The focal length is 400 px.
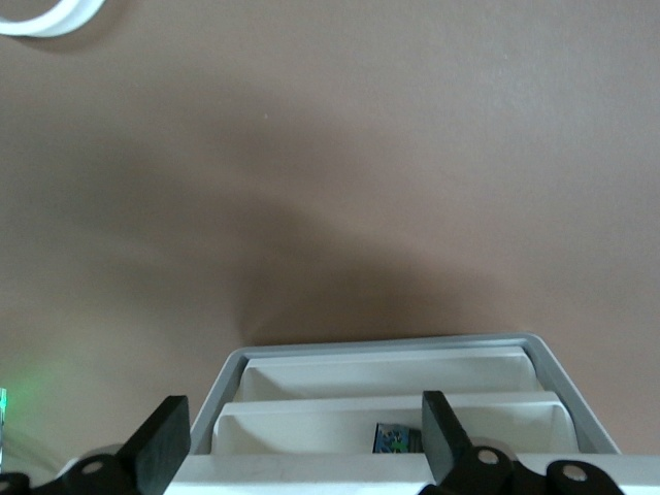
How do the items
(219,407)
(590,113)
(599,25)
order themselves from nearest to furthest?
1. (599,25)
2. (590,113)
3. (219,407)

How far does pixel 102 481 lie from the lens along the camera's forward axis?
9.8 centimetres

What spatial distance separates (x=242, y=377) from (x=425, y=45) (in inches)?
12.11

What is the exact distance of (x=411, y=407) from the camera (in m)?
0.294

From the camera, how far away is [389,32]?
272mm

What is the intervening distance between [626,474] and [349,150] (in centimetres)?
26.1

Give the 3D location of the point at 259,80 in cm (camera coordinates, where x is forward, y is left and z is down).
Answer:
(29.3, 5.4, -12.6)

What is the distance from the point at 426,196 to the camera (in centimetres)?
31.5

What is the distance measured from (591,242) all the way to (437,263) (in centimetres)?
12.0

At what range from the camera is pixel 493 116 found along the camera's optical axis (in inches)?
11.26

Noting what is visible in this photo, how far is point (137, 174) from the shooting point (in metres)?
0.332

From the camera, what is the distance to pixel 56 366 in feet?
1.412

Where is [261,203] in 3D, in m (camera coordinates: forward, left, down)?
(0.331, 0.059, -0.040)

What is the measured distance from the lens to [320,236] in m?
0.338

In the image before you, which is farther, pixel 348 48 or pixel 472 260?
pixel 472 260

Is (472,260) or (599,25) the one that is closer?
(599,25)

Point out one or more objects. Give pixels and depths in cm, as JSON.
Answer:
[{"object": "stacked drawers", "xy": [392, 375], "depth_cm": 35.0}]

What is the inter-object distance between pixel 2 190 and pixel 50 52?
0.135m
